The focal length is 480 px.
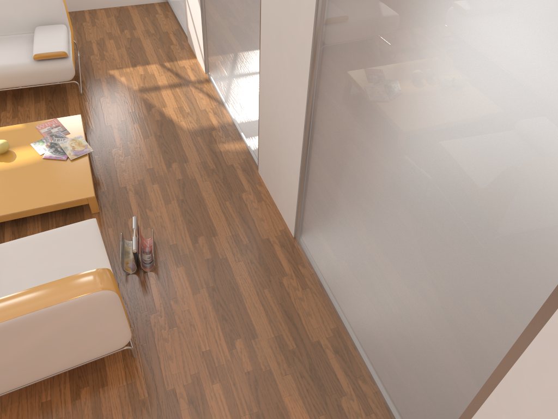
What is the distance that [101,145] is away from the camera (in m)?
3.81

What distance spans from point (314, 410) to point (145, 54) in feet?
12.8

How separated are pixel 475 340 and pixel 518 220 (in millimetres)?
509

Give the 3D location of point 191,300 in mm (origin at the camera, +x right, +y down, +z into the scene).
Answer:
(-508, 530, 2808)

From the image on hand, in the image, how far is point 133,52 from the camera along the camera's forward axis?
193 inches

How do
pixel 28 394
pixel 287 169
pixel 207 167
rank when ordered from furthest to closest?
pixel 207 167
pixel 287 169
pixel 28 394

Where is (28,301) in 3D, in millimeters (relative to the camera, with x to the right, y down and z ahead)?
(-1028, 379, 1984)

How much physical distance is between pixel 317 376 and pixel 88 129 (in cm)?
274

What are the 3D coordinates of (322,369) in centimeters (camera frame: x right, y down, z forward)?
(23, 84, 254)

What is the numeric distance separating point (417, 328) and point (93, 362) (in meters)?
1.65

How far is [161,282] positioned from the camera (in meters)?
2.89

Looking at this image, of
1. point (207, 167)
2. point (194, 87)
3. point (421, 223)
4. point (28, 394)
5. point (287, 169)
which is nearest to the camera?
point (421, 223)

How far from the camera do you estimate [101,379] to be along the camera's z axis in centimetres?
245

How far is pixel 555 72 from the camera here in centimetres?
111

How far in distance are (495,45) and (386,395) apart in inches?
70.3

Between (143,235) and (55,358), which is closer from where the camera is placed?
(55,358)

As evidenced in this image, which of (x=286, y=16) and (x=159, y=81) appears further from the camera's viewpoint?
(x=159, y=81)

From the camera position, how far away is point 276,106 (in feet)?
9.61

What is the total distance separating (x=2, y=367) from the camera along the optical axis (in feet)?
6.84

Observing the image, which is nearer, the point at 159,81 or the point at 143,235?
the point at 143,235

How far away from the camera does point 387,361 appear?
231 centimetres

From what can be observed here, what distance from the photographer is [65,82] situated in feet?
13.6

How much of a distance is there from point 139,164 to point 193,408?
1.95 m
